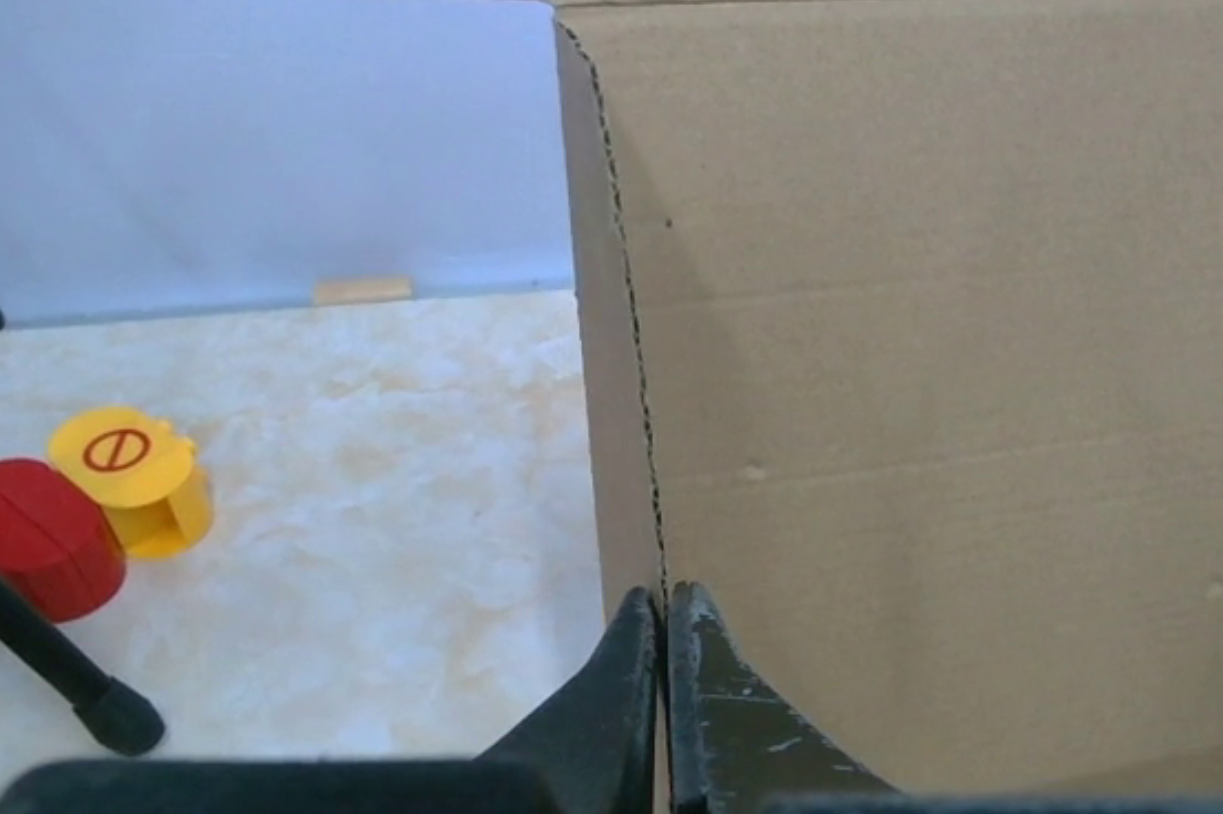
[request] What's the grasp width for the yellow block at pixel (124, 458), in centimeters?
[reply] 3.8 centimeters
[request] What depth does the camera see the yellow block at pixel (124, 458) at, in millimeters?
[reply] 363 millimeters
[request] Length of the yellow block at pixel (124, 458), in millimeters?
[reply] 68 millimeters
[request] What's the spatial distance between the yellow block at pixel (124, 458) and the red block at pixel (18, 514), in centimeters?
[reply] 4.0 centimeters
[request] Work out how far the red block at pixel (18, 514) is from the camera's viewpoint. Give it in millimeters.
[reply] 340 millimeters
